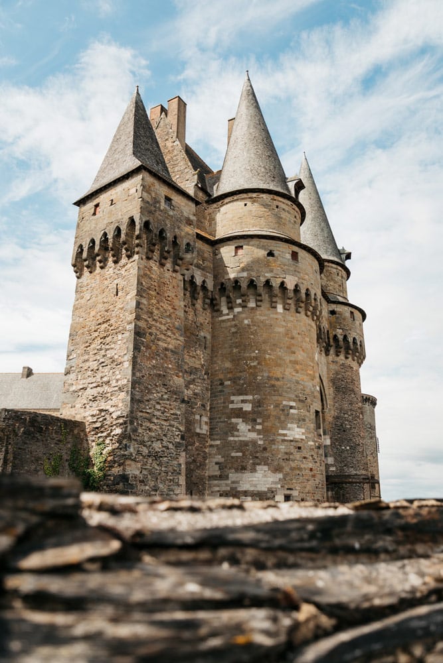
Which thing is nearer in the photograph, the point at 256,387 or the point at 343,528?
the point at 343,528

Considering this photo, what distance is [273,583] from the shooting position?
3318mm

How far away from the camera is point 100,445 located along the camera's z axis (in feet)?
45.5

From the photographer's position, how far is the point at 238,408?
56.3 ft

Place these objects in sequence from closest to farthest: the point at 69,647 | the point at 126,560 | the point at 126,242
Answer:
1. the point at 69,647
2. the point at 126,560
3. the point at 126,242

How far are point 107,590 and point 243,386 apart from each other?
14.8 meters

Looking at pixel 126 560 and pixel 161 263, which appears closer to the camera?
pixel 126 560

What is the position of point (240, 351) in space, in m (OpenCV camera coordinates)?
(0.67, 0.73, 17.88)

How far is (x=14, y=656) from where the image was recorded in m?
2.39

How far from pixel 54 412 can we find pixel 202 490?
2123cm

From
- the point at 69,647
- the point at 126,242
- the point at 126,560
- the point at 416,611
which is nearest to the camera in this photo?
the point at 69,647

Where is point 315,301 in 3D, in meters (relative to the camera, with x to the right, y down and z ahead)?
(3.72, -1.17, 19.62)

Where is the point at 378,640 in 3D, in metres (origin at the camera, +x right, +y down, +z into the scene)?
(1.10, 2.17, 3.49)

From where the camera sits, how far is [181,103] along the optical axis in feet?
74.2

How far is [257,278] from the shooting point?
18.5 metres

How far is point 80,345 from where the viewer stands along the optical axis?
52.3 ft

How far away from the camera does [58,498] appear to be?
2.93 metres

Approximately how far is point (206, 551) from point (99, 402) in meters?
11.8

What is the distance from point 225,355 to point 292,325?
9.07 ft

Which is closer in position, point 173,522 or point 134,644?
point 134,644

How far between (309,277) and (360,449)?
9.37 m

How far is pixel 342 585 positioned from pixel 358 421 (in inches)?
848

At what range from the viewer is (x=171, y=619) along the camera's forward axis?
2711mm
